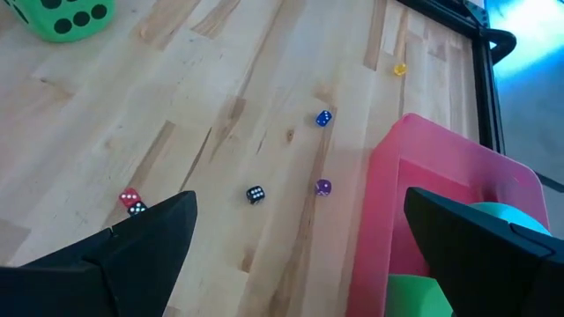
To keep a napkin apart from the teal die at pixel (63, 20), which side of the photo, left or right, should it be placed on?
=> right
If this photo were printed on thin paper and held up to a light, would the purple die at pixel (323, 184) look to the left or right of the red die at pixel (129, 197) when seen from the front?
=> right
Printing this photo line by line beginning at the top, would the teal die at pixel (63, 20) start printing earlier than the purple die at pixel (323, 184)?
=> yes
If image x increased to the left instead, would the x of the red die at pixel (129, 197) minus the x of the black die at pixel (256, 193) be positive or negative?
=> positive
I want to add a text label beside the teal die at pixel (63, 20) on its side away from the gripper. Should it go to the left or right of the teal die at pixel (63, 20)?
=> left
